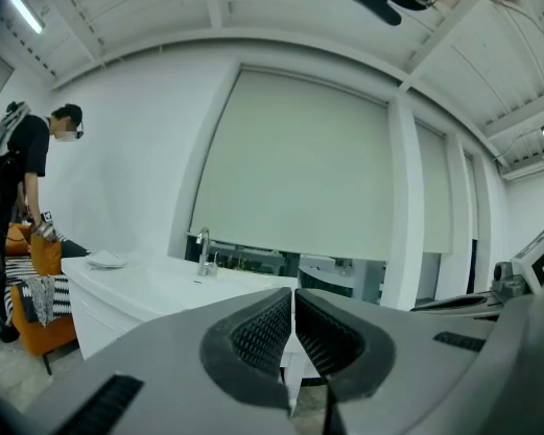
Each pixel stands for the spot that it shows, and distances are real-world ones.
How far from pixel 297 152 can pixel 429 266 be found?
6.728 ft

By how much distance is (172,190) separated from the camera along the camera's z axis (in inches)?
34.62

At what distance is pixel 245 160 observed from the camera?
3.557 feet

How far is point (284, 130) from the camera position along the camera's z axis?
111.4cm

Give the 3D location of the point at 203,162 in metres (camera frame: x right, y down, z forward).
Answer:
(-0.508, -0.399, 1.078)

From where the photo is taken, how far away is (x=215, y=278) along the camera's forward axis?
2.558 feet

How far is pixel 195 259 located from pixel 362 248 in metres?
1.284

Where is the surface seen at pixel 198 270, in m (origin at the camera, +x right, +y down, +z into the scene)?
(-0.386, 0.280, 0.782)

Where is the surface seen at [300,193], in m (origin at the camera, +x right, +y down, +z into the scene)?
(0.195, -0.168, 1.073)

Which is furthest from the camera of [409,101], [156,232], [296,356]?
[409,101]

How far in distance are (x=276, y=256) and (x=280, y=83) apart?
169.0 cm

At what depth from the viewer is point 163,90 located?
942 mm

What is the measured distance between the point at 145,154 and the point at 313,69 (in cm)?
157.7

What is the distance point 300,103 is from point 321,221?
1.014 metres

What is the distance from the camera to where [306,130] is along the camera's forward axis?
1.120 metres

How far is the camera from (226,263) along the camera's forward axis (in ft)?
5.233

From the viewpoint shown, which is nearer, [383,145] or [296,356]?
[296,356]

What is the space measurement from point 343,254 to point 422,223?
0.719 meters

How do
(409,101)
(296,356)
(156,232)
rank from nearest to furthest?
1. (296,356)
2. (156,232)
3. (409,101)

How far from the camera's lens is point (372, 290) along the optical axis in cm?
131.5

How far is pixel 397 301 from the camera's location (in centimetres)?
87.9

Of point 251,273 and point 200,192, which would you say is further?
point 200,192

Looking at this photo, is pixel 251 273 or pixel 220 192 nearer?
pixel 251 273
